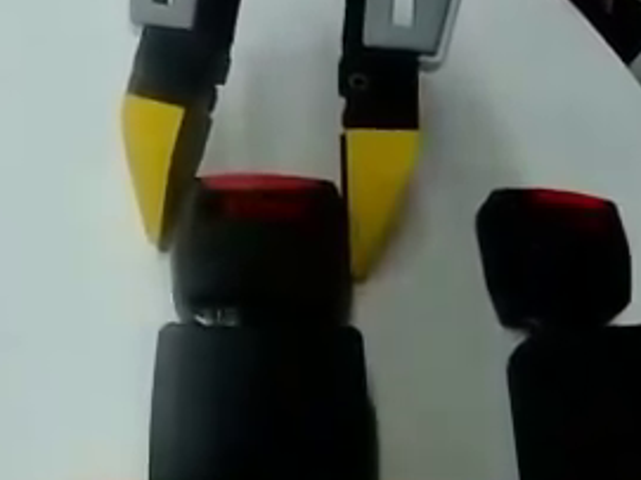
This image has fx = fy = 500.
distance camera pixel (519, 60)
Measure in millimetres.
267
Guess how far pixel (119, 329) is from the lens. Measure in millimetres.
144
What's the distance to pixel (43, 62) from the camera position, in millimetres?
219
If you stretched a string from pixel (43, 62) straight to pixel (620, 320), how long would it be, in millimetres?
292
